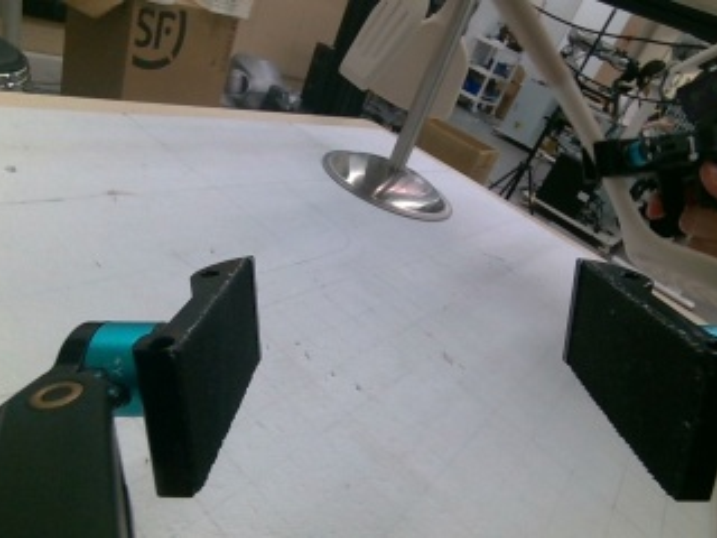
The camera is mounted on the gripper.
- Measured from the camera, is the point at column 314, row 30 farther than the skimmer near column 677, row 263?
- yep
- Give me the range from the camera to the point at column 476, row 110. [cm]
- 466.2 cm
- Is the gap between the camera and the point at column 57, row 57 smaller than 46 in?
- nope
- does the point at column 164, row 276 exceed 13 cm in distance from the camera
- yep
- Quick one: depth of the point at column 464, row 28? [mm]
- 469 mm
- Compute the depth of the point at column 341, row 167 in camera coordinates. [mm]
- 501 mm
